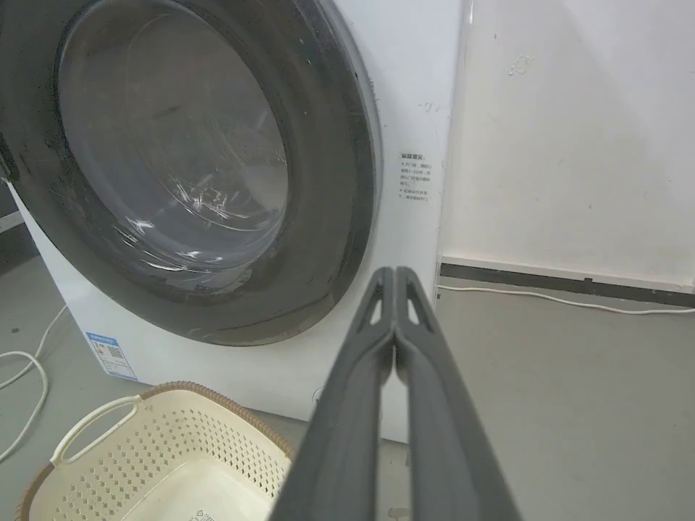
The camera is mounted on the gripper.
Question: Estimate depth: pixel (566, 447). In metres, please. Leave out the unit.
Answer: 0.567

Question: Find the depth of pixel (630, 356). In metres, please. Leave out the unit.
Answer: 0.715

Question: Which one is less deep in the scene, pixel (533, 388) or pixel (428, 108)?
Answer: pixel (428, 108)

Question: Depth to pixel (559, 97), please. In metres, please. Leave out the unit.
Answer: 0.705

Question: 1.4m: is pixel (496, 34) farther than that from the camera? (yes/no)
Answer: no

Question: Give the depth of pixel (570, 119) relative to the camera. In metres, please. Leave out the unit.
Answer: 0.718

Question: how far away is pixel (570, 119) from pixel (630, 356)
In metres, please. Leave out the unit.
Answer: 0.542

